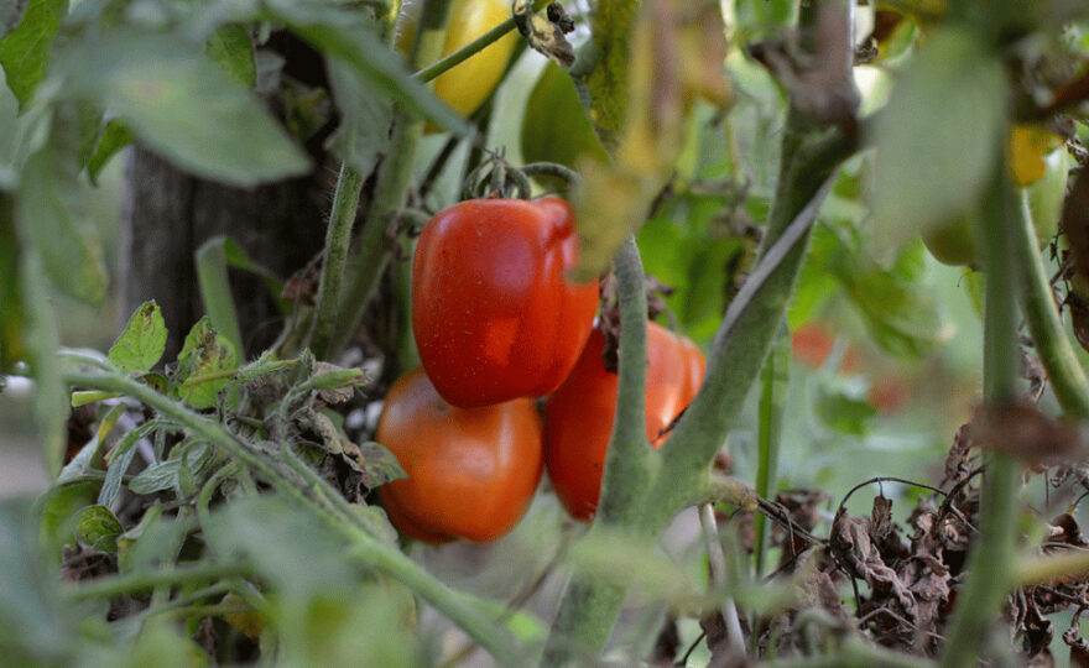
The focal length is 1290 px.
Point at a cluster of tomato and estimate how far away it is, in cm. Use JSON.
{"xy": [505, 366], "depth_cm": 41.9}
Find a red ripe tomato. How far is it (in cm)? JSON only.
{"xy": [499, 299], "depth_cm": 41.2}
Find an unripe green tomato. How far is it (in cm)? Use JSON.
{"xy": [1040, 209], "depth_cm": 40.6}
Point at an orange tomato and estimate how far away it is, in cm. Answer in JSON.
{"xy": [597, 412], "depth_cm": 46.4}
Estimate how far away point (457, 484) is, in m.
0.45
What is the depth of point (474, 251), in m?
0.41
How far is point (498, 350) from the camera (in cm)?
41.5
